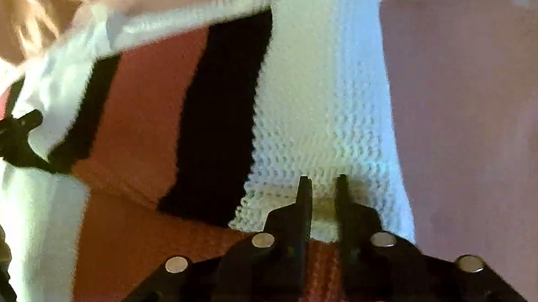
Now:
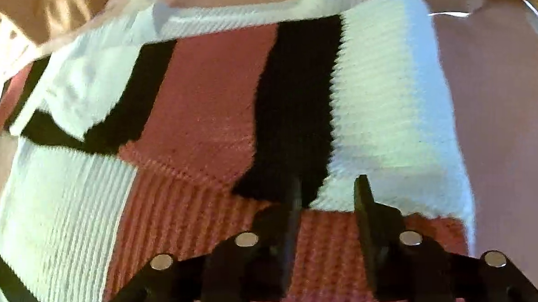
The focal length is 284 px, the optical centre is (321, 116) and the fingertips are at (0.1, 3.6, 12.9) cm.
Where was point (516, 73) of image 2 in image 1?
[491, 55]
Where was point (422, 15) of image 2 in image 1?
out of view
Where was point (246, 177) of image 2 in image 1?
[170, 195]
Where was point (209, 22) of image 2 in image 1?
[156, 29]
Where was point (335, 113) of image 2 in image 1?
[259, 117]
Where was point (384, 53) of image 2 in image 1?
[313, 44]
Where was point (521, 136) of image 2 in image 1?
[498, 129]
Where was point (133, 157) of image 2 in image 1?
[84, 177]
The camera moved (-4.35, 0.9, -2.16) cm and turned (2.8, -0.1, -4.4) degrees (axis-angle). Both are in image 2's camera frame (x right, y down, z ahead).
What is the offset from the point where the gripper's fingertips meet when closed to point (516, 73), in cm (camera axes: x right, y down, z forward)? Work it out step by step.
Same point in image 1: (491, 55)
Lens distortion: too large to triangulate
Depth ≈ 19.1 cm
Right of the camera ≈ 16.1 cm
Down from the camera ≈ -3.5 cm
From the fingertips = (right, down, depth) − fingertips = (16.1, -3.5, 19.1) − (0.1, 3.6, 12.9) = (16.0, -7.1, 6.2) cm
Would closing now pinch that exact spot? no
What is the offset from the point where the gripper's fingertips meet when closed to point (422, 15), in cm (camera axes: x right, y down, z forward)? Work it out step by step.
Same point in image 1: out of view, so can't triangulate
Depth ≈ 19.0 cm
Right of the camera ≈ 7.4 cm
Down from the camera ≈ -7.5 cm
From the fingertips = (right, down, depth) − fingertips = (7.4, -7.5, 19.0) − (0.1, 3.6, 12.9) = (7.3, -11.1, 6.1) cm
Would closing now pinch that exact spot? no
